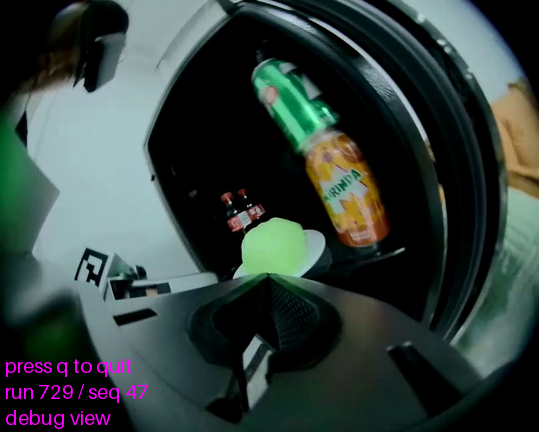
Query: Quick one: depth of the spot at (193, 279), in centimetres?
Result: 13.6 cm
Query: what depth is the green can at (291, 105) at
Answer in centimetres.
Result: 11.3 cm
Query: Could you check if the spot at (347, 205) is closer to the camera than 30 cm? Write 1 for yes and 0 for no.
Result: 1
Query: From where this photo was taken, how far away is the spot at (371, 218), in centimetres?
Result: 11.0 cm
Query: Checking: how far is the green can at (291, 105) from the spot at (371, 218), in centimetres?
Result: 14.7 cm
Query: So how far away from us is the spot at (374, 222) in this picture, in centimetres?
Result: 11.0 cm
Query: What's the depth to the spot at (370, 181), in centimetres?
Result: 10.5 cm
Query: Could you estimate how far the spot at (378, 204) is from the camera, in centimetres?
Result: 10.7 cm
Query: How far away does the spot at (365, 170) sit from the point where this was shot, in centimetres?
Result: 10.4 cm
